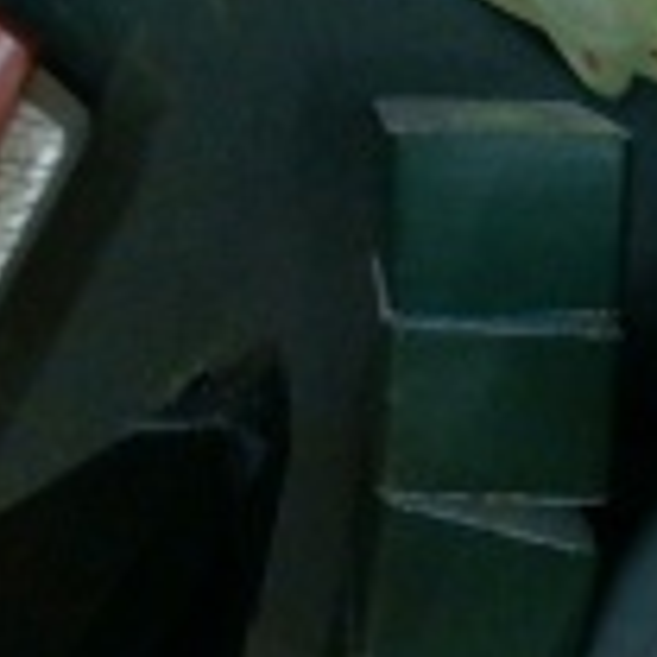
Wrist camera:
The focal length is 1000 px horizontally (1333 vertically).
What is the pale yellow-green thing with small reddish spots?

Something leaf-like, only partly in view

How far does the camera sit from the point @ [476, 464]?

0.154 m.

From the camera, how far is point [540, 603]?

0.158 m.

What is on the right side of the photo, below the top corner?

It is a stack of dark green blocks or boxes.

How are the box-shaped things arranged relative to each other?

They are stacked, with one on top of another.

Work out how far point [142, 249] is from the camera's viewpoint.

0.185 m.

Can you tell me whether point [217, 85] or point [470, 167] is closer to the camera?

Point [470, 167].

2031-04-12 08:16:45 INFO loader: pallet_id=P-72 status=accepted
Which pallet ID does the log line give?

P-72

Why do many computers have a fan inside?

The fan moves air over hot parts to keep them from overheating.

